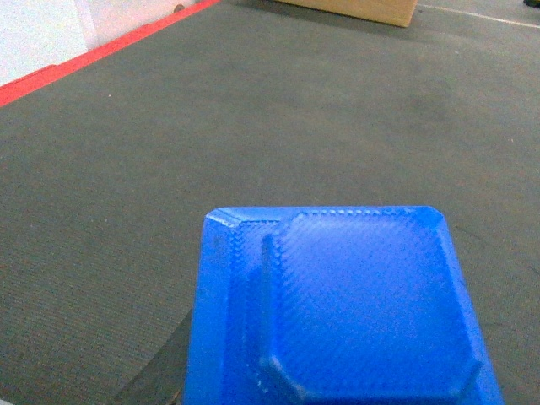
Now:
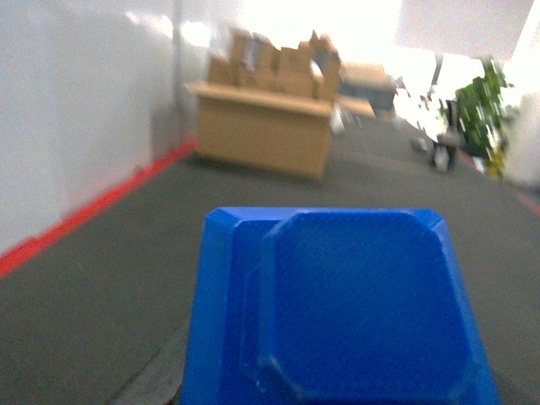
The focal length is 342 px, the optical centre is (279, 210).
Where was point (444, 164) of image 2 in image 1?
out of view
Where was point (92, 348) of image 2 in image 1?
[119, 183]
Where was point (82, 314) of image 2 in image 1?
[107, 145]
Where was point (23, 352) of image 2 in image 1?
[34, 178]
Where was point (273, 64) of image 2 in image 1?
out of view
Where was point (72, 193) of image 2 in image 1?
[95, 15]
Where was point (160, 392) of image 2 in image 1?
on the gripper
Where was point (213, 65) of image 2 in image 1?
out of view
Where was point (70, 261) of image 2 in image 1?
[95, 90]
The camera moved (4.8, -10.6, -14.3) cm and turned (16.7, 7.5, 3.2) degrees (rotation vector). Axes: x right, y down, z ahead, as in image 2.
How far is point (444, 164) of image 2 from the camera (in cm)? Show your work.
Same point in image 1: out of view, so can't triangulate
Depth by eye ≈ 150.9 cm
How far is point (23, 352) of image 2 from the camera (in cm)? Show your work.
Same point in image 1: (34, 178)
Lens distortion: small
Corrected for the turn = (34, 178) rotated by (-16.7, -7.5, -3.2) degrees = (-47, 298)
Disparity in x = -47 − 23 = -70 px
Pixels from centre = -47 − 279 = -326 px
Depth = (focal length × move right − pixels from centre × move ahead) ÷ disparity = (342 × 4.8 − (-326) × (-14.3)) ÷ (-70) = (1641.6 − 4661.8) ÷ (-70) = -3020.2 ÷ (-70) = 43.1 cm
